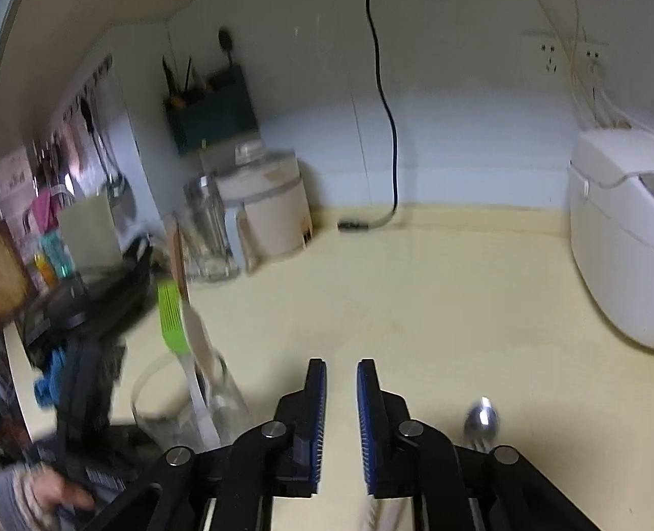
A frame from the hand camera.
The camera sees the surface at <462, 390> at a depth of 0.260 m.
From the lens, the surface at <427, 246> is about 0.531 m away.
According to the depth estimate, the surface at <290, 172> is 0.568 m from the camera.
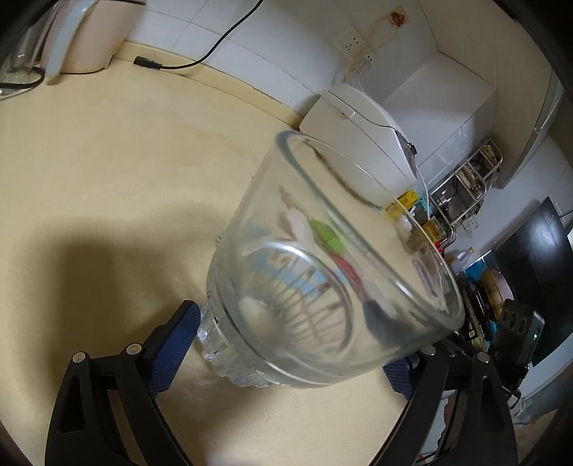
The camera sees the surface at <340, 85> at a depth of 0.440 m.
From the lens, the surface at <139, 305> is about 0.099 m away.
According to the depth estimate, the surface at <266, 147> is 0.351 m from the camera.
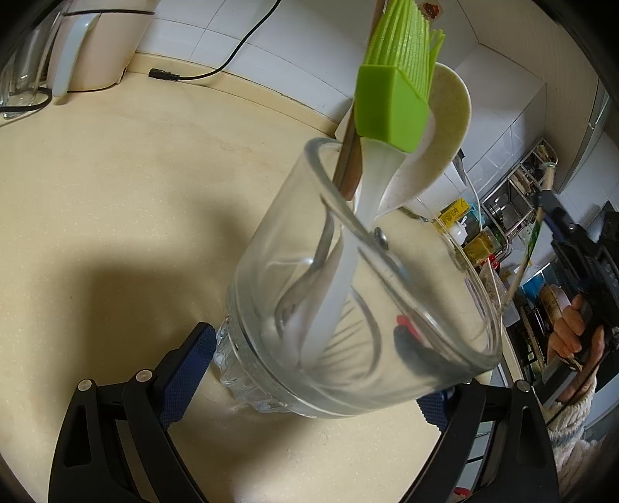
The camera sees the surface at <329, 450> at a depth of 0.107 m.
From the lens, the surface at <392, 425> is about 0.140 m away.
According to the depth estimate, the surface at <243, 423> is 0.097 m from the camera.
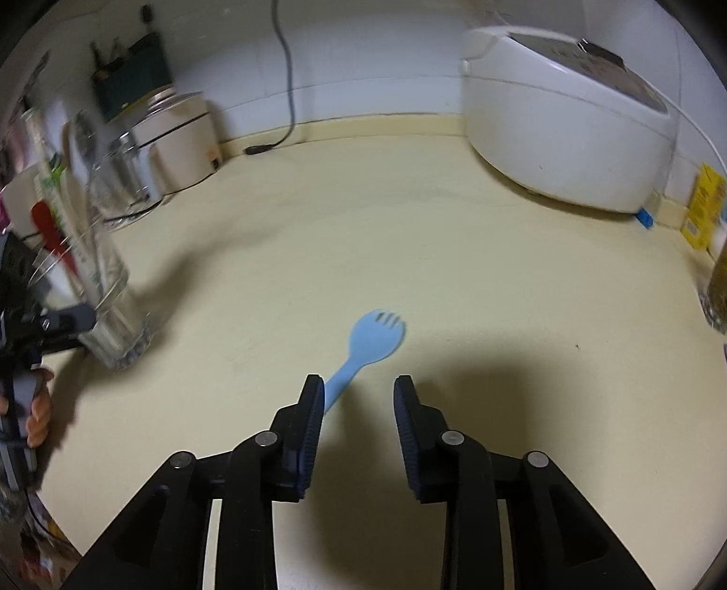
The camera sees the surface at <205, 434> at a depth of 0.136 m.
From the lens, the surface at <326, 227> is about 0.276 m away.
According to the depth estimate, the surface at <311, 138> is 0.540 m from the camera.
